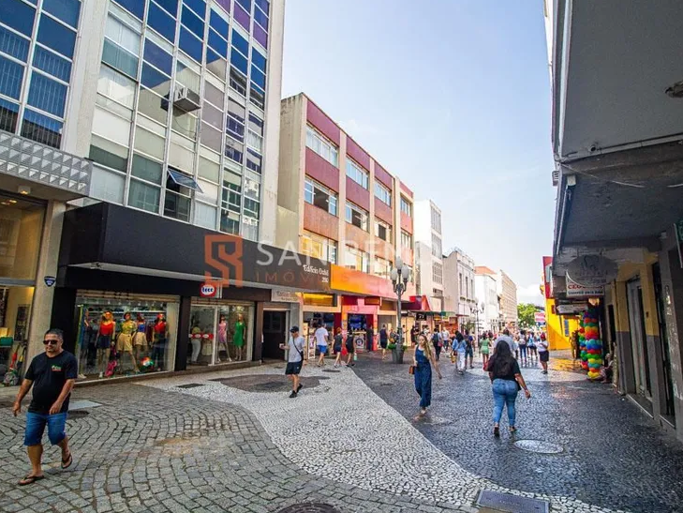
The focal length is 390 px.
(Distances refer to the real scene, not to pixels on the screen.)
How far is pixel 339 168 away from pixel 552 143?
22516 millimetres

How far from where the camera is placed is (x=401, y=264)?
66.2 feet

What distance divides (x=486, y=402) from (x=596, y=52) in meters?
9.04

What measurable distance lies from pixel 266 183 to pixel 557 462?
15673mm

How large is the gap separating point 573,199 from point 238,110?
15372 millimetres

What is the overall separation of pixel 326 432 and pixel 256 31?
62.7 ft

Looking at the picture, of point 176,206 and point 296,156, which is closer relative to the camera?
point 176,206

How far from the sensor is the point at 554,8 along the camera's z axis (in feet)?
8.23

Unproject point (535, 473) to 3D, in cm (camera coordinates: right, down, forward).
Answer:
(251, 282, 521)

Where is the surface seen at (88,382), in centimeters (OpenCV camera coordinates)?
(-727, 360, 1080)

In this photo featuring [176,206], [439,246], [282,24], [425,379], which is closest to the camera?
[425,379]

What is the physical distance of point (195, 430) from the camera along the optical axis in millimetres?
6836

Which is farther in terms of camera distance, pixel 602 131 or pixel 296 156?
pixel 296 156

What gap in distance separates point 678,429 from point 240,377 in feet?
37.0

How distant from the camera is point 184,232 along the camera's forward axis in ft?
39.7

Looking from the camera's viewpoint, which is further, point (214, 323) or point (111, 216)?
point (214, 323)

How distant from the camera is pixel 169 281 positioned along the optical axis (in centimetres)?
1320

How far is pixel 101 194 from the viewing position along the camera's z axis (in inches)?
455

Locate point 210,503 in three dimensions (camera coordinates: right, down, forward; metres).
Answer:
(-1.41, 2.64, 4.08)

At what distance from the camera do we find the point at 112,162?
11937 millimetres

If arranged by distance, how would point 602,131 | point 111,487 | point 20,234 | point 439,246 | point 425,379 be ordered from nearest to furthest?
1. point 602,131
2. point 111,487
3. point 425,379
4. point 20,234
5. point 439,246

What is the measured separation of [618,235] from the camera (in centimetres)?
725

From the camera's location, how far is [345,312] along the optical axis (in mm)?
24683
